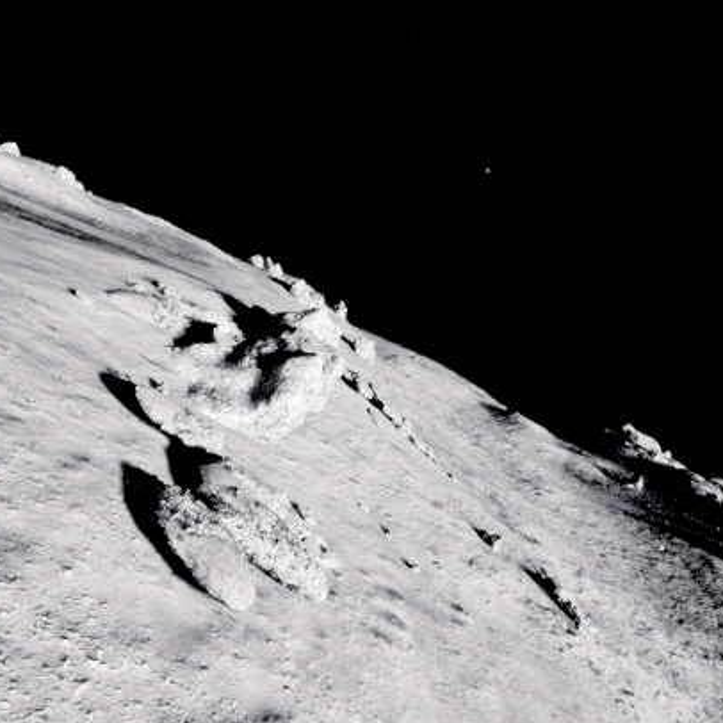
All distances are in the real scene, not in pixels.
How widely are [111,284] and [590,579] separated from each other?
3043 centimetres

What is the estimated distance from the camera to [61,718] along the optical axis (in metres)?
5.00

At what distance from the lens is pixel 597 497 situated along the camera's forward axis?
7636cm

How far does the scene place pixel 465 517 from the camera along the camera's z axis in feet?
73.1

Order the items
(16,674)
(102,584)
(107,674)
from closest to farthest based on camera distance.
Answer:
(16,674) < (107,674) < (102,584)

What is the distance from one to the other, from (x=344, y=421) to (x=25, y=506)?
47.8ft

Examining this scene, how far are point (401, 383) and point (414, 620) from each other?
60.8 metres

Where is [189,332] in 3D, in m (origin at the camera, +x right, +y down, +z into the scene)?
(-5.08, -0.99, 17.63)

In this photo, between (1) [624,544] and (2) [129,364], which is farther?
(1) [624,544]

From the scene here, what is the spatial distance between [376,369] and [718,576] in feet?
136

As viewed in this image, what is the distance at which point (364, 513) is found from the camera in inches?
626

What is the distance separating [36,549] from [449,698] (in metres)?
7.10

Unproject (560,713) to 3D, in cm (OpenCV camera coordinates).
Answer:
(432, 741, 1303)

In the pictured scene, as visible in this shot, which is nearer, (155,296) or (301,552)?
(301,552)

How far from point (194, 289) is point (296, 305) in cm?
4803

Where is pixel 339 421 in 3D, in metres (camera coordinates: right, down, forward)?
(-0.69, 1.97, 20.69)

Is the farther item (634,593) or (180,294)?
(634,593)

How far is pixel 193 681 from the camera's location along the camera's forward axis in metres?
6.36

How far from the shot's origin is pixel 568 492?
70.3 metres

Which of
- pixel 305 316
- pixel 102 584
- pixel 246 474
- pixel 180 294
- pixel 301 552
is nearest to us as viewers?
pixel 102 584

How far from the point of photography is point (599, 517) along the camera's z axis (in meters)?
63.9

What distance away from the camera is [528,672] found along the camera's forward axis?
45.9 feet

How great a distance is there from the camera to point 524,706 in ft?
39.5
